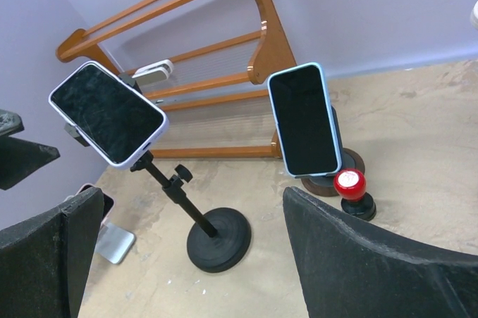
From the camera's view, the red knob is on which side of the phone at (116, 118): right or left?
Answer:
right
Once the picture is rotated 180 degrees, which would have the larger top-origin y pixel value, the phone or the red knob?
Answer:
the phone
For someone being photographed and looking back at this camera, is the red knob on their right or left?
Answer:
left
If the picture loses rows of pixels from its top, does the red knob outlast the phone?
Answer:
yes
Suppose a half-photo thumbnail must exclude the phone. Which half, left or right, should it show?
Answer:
right
